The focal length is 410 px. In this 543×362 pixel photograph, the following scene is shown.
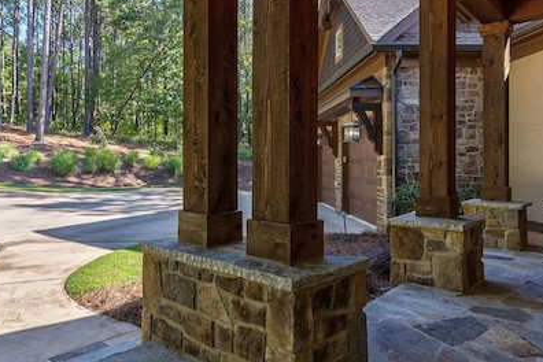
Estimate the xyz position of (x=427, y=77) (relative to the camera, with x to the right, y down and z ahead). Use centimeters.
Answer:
(131, -89, 365)

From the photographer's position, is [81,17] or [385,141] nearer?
[385,141]

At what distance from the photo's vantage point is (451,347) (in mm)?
2566

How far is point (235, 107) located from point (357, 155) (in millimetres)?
6737

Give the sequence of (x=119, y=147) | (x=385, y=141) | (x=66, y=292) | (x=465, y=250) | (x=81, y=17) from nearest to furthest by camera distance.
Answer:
1. (x=465, y=250)
2. (x=66, y=292)
3. (x=385, y=141)
4. (x=119, y=147)
5. (x=81, y=17)

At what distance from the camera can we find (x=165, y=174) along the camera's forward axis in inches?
654

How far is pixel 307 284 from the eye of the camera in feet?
5.84

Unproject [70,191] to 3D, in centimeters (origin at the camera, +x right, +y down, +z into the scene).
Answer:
(-639, 33, 1252)

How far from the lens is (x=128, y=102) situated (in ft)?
71.5

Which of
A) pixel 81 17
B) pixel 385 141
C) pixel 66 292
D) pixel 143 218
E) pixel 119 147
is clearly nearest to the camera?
pixel 66 292

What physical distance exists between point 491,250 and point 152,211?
694 centimetres

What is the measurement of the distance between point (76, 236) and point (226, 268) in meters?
5.62

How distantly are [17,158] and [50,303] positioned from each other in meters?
12.1

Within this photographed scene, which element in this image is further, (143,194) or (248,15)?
(248,15)

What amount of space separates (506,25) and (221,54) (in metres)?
4.33

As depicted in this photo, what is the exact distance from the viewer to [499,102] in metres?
5.15

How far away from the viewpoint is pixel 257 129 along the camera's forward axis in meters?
1.99

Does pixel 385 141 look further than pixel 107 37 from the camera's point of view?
No

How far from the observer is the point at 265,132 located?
6.44ft

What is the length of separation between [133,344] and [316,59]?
2392 millimetres

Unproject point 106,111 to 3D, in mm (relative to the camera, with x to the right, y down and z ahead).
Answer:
(-9291, -3885, 22045)

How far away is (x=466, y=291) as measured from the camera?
353cm

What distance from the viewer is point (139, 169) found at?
16.4 m
